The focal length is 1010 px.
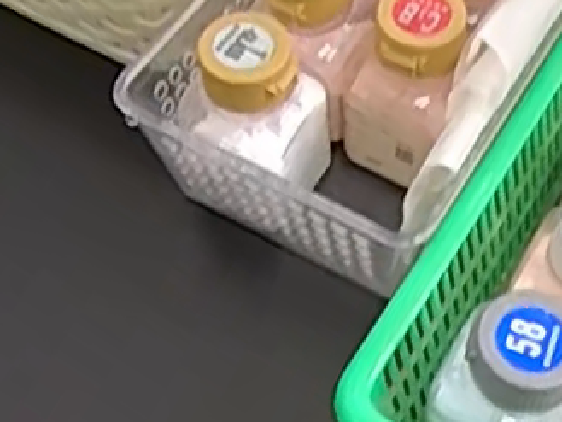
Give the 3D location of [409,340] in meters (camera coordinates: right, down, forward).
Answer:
(0.037, 0.038, 0.294)

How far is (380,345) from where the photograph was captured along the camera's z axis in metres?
0.279

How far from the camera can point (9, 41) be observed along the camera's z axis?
1.592ft

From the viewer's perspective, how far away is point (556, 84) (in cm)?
32.4

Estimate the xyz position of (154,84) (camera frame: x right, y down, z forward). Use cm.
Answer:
(-4.1, -4.2, 34.2)

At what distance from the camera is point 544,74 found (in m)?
0.326

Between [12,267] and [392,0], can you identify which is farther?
[12,267]

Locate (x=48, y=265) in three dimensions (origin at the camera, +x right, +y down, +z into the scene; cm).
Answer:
(-12.0, 2.9, 54.1)

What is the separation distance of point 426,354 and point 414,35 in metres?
0.100

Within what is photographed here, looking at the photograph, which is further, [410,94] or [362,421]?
[410,94]

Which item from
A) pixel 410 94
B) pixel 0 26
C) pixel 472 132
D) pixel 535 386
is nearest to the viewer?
pixel 535 386

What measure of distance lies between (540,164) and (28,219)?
0.284 meters

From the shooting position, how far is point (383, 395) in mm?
290

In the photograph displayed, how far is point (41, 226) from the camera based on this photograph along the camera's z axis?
20.73 inches

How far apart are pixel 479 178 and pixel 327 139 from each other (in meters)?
0.075

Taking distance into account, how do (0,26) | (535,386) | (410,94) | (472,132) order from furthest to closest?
1. (0,26)
2. (410,94)
3. (472,132)
4. (535,386)

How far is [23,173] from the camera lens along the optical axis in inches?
20.04

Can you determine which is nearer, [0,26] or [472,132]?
[472,132]

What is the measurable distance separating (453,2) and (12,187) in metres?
0.268

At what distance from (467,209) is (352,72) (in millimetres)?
76

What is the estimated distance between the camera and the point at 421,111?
352 millimetres

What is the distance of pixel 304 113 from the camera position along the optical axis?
339 millimetres

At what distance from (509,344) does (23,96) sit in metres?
0.307
